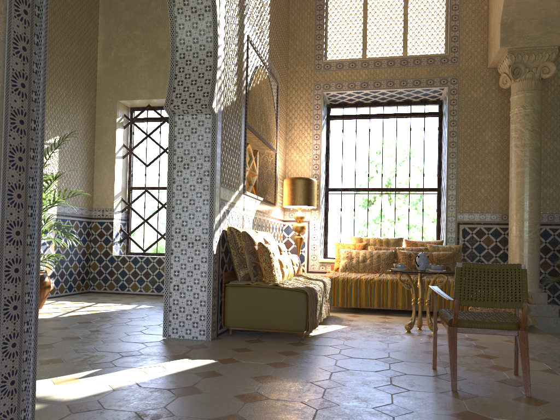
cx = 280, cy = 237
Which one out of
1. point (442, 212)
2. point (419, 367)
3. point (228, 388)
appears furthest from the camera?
point (442, 212)

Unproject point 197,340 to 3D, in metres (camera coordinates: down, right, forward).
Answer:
(1.41, -1.12, 6.59)

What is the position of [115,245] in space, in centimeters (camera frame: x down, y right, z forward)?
(23, -426, 1252)

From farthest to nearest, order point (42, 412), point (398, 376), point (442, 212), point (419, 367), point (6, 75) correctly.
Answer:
point (442, 212), point (419, 367), point (398, 376), point (42, 412), point (6, 75)

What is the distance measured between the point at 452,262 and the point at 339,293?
246 cm

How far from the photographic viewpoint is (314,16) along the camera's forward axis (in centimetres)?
1150

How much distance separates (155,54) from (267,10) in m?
4.06

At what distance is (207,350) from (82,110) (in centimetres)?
859

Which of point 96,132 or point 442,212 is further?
point 96,132

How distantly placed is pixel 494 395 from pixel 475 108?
798 centimetres

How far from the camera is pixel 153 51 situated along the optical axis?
1231 centimetres

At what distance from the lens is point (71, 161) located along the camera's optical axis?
11680 millimetres

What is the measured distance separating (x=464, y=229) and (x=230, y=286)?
20.1 ft

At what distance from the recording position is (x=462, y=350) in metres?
6.40

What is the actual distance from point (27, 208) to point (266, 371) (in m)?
2.91

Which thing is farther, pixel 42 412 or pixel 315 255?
pixel 315 255

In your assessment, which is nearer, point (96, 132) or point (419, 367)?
point (419, 367)

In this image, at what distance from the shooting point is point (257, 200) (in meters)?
8.99

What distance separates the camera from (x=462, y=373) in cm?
519

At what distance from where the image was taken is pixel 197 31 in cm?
667

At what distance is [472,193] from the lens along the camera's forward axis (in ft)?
35.0

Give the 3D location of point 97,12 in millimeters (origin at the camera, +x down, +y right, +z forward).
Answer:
(-5840, -4750, 12612)

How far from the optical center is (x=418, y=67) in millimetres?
10969
